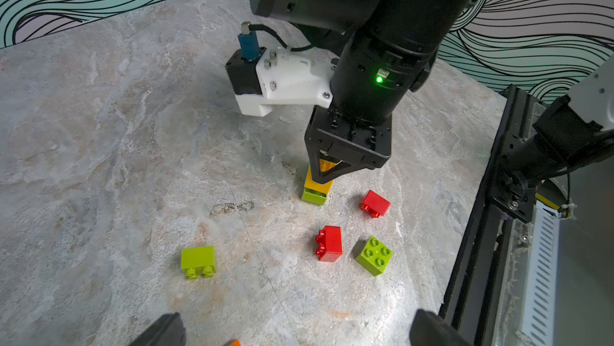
Q: lateral offset of the yellow brick at (317, 188) from the end effector's fingertips. 2.8cm to the right
Distance of the yellow brick at (317, 188) from the lens? around 31.3cm
